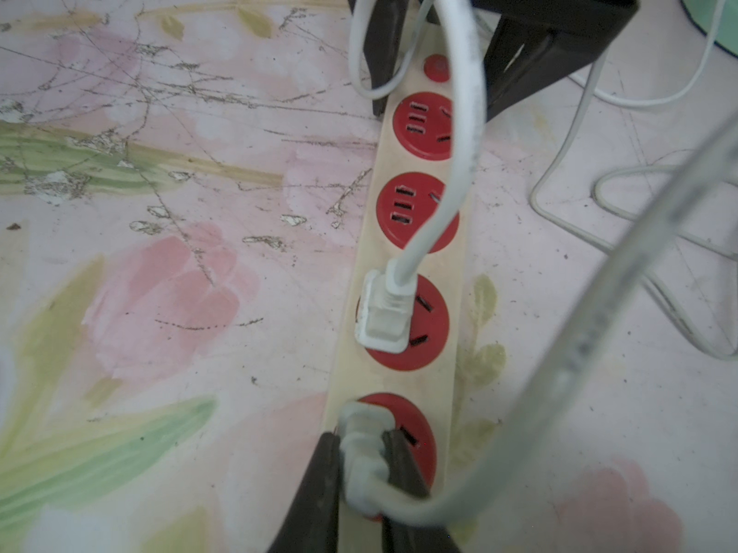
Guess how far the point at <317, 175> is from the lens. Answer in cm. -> about 17.3 cm
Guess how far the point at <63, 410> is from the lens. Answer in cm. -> about 12.5 cm
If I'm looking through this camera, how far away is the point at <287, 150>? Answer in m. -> about 0.175 m
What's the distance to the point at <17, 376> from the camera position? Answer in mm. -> about 126 mm
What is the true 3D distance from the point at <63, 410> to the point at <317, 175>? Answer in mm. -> about 153 mm
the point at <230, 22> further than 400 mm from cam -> no
